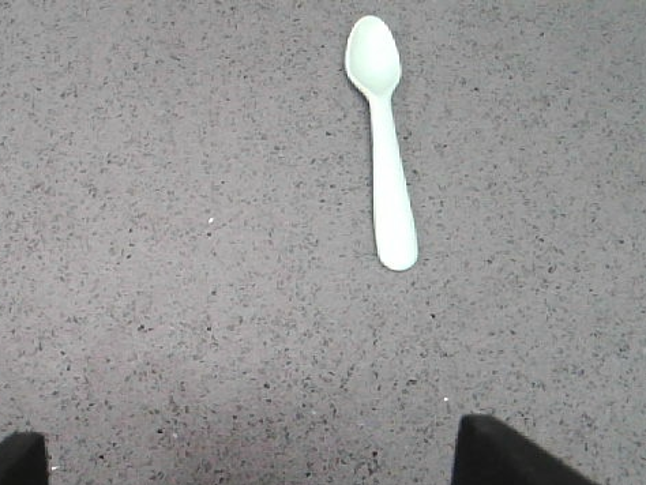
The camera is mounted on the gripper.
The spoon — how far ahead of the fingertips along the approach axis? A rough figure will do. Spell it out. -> thirty-one centimetres
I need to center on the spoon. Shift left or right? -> right
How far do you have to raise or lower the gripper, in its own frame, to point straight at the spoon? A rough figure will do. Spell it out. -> five centimetres up
